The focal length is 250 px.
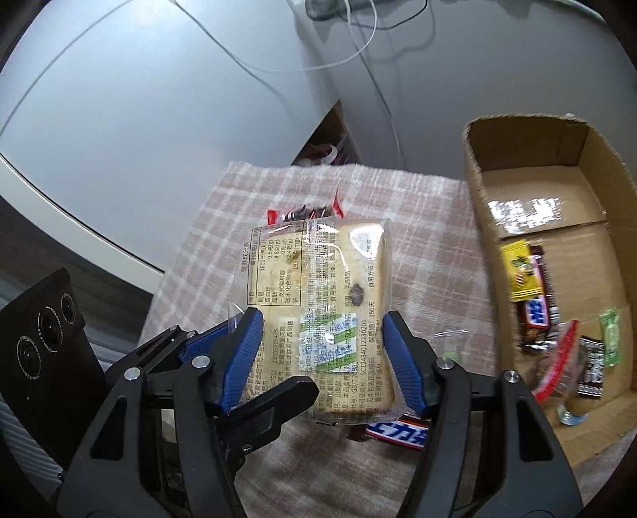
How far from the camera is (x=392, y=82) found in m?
0.478

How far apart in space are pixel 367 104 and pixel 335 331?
0.649 m

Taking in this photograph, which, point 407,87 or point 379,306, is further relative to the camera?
point 407,87

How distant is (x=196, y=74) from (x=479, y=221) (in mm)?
446

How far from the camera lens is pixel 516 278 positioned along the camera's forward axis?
0.121m

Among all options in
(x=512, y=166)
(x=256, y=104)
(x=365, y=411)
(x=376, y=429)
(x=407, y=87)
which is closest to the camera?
(x=365, y=411)

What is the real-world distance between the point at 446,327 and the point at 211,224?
12.58 inches

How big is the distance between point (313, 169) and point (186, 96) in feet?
0.832

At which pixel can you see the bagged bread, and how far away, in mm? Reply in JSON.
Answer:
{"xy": [319, 303], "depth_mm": 126}

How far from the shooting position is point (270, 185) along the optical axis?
31.2 cm

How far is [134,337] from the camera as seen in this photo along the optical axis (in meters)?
0.413

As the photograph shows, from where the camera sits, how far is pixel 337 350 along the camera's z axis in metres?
0.116

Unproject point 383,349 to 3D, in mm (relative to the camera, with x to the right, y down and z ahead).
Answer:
(31, 48, 111)

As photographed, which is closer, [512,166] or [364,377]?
[364,377]

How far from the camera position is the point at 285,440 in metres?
0.159

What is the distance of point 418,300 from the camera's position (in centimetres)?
17.6

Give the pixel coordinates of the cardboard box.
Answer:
(550, 191)

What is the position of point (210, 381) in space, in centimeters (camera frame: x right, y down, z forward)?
(-3.6, 4.3, 6.8)

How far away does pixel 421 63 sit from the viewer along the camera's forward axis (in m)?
0.389
